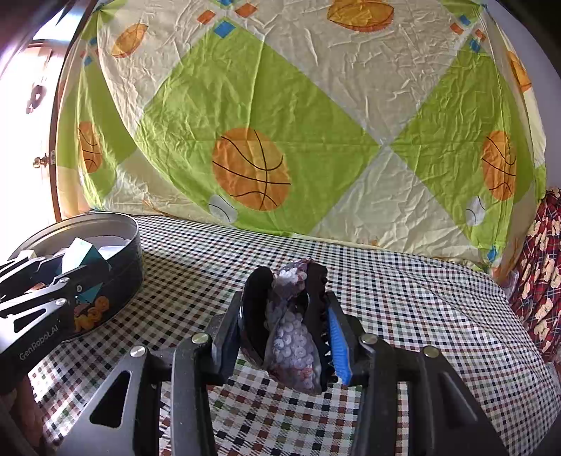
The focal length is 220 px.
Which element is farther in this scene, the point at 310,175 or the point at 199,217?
the point at 199,217

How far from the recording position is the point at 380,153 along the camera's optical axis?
33.2 centimetres

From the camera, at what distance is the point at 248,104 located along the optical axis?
0.324 metres

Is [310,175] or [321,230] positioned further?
[321,230]

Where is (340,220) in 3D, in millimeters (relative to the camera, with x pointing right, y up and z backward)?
(111, 40, -406)

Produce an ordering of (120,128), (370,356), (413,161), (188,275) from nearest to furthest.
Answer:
(370,356)
(188,275)
(413,161)
(120,128)

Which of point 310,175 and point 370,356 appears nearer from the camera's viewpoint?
point 370,356

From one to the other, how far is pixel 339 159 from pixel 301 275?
0.305 m

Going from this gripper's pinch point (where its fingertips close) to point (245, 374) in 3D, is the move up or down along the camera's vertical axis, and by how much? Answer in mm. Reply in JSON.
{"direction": "down", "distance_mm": 79}

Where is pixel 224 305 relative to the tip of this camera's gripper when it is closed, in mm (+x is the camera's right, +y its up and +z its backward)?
(-71, -40, -112)

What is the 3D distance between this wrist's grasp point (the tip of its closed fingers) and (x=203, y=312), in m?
0.139

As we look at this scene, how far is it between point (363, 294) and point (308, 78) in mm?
365

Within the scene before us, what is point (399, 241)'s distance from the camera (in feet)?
1.290

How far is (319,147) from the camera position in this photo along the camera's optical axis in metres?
0.346

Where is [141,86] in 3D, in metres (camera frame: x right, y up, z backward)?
(-0.322, 0.353, -0.313)

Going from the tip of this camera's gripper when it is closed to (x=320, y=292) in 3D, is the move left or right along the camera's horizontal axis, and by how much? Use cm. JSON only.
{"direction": "right", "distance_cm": 1.8}

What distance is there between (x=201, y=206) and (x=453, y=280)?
0.544 meters

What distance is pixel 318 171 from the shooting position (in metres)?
0.365

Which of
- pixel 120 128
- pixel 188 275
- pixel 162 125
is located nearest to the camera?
pixel 188 275

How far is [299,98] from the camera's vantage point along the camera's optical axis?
1.021 feet

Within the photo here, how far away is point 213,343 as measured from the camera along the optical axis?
71 millimetres

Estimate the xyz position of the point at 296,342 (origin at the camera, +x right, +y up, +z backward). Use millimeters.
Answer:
(6, -43, -86)

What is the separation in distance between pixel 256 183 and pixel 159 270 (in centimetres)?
23.1

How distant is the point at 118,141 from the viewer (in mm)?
389

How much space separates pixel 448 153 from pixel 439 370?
423 millimetres

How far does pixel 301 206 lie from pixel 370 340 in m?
0.346

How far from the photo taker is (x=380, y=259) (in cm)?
38.3
